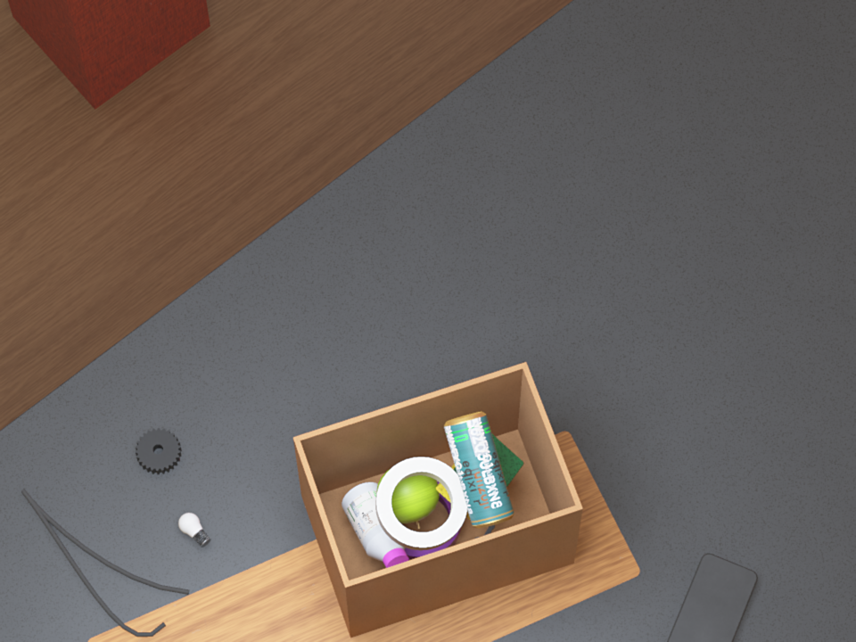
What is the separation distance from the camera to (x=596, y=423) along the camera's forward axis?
3.507m

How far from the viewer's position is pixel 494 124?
12.051ft

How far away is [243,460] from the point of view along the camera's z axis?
3489 mm

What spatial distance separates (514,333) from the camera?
3556 mm

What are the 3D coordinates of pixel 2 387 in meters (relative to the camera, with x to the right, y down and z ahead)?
(-0.681, 0.106, 4.314)

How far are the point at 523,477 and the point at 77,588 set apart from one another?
1.928 feet

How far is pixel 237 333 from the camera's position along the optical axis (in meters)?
3.557

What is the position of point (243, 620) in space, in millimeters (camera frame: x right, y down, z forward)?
(-233, 378, 3407)

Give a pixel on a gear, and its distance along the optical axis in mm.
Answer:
(161, 458), 3473 mm

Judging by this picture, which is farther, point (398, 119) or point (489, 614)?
point (398, 119)

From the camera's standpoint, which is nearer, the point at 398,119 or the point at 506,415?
the point at 506,415

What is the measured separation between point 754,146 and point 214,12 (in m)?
1.252

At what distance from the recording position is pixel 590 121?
3.674 metres

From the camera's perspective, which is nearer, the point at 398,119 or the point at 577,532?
the point at 577,532

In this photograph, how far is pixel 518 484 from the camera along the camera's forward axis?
3.472 meters

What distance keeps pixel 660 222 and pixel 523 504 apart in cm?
44.1

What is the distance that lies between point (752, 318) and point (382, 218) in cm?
51.0

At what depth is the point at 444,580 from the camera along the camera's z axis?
10.845 feet
